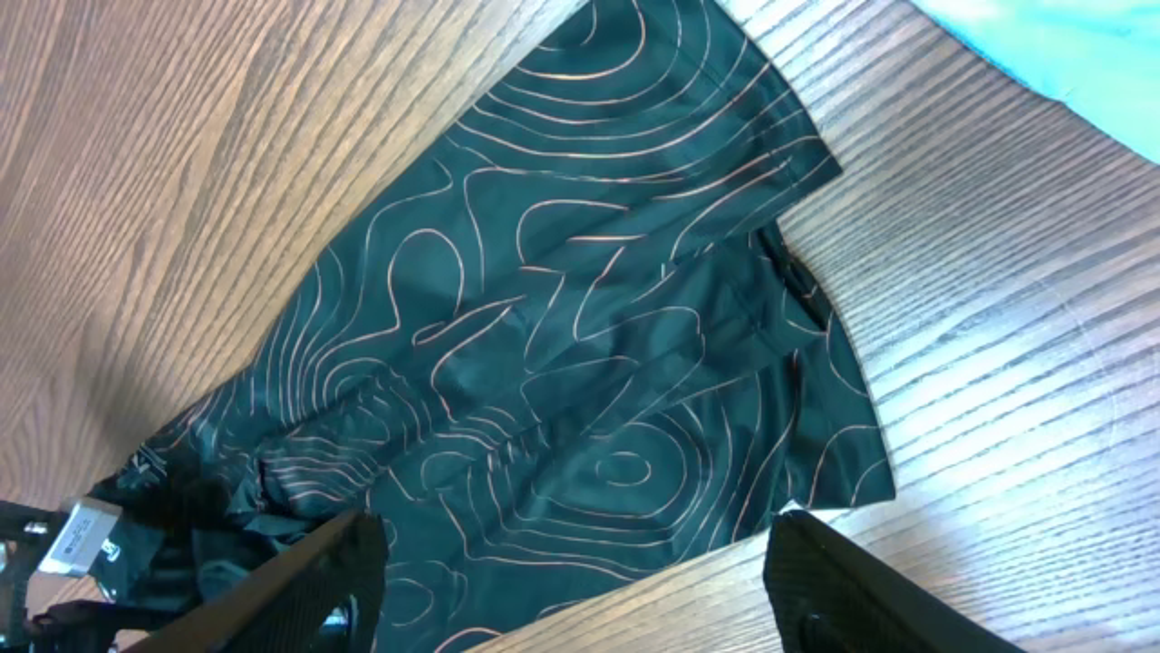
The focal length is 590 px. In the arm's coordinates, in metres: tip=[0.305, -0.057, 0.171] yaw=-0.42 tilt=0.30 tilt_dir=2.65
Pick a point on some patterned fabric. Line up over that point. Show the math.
Patterned fabric: pixel (553, 378)
Going straight down, the gripper lands at: (696, 258)
Offset right in the picture ≈ -0.064 m
Offset up in the picture ≈ -0.070 m
Picture right, in the arm's axes = (cos(yaw), sin(yaw)) = (cos(-0.42), sin(-0.42)) = (0.913, -0.408)
Picture up, in the arm's axes = (-sin(yaw), cos(yaw)) = (0.408, 0.913)
Move = offset right · picture right + offset up · picture up = -0.064 · (0.913, -0.408) + (-0.070) · (0.408, 0.913) = (-0.087, -0.038) m
New position = tip + move = (0.305, -0.057) + (-0.087, -0.038) = (0.218, -0.095) m
Length of the move = √((-0.087)² + (-0.038)²) = 0.095 m
Lined up before the move (within 0.02 m)? 0.095 ≥ 0.02, so no
